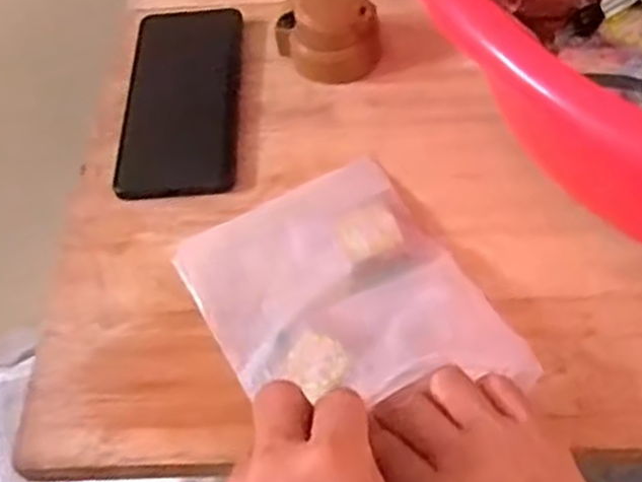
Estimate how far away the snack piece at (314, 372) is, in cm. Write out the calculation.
Edges: (292, 343), (340, 386)
True size ≈ 3.3 cm
Size in pixels = √((340 - 292)² + (386 - 343)²) = 64 px
Focal length ≈ 810 px
Depth = focal length · true size / size in pixels = 810 · 3.3 / 64 = 41.8 cm
